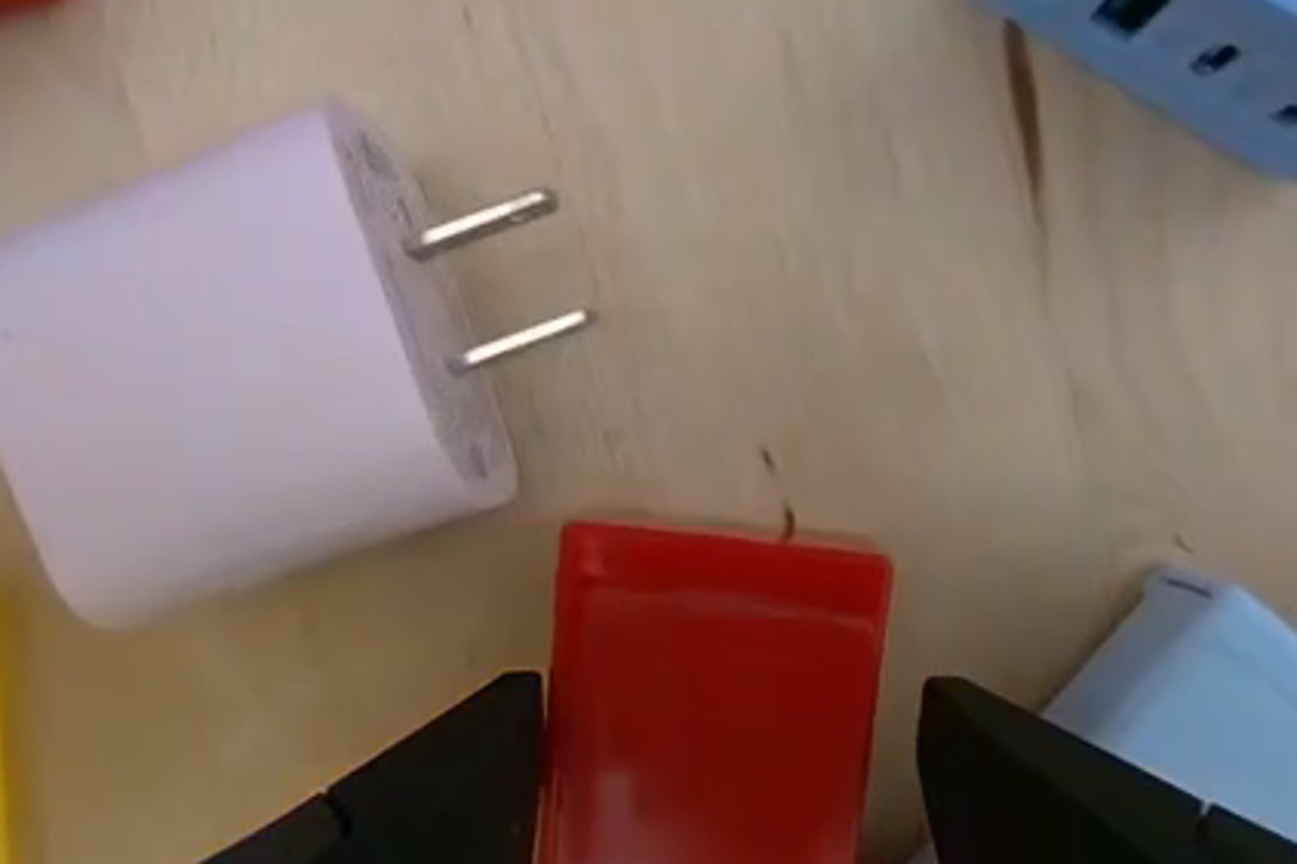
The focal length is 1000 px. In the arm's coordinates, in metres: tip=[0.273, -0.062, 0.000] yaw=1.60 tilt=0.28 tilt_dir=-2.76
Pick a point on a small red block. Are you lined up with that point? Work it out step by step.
Small red block: pixel (705, 794)
Where the gripper would land: (728, 715)
Error right in the picture ≈ -0.002 m
Error up in the picture ≈ -0.008 m
Picture right, in the arm's axes = (cos(yaw), sin(yaw)) = (cos(1.60), sin(1.60)) = (-0.029, 1.000)
Picture up, in the arm's axes = (-sin(yaw), cos(yaw)) = (-1.000, -0.029)
Move = error right × picture right + error up × picture up = -0.002 × (-0.029, 1.000) + (-0.008) × (-1.000, -0.029) = (0.008, -0.002) m
Target = tip + move = (0.273, -0.062) + (0.008, -0.002) = (0.281, -0.064) m
Distance to move = √(0.008² + (-0.002)²) = 0.008 m
Lined up (within 0.02 m)? 0.008 < 0.02, so yes
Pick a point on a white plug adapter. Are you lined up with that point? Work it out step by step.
White plug adapter: pixel (225, 355)
Where the gripper would land: (728, 715)
Error right in the picture ≈ -0.049 m
Error up in the picture ≈ 0.038 m
Picture right, in the arm's axes = (cos(yaw), sin(yaw)) = (cos(1.60), sin(1.60)) = (-0.029, 1.000)
Picture up, in the arm's axes = (-sin(yaw), cos(yaw)) = (-1.000, -0.029)
Move = error right × picture right + error up × picture up = -0.049 × (-0.029, 1.000) + 0.038 × (-1.000, -0.029) = (-0.037, -0.050) m
Target = tip + move = (0.273, -0.062) + (-0.037, -0.050) = (0.236, -0.112) m
Distance to move = √((-0.037)² + (-0.050)²) = 0.062 m
Lined up (within 0.02 m)? 0.062 ≥ 0.02, so no
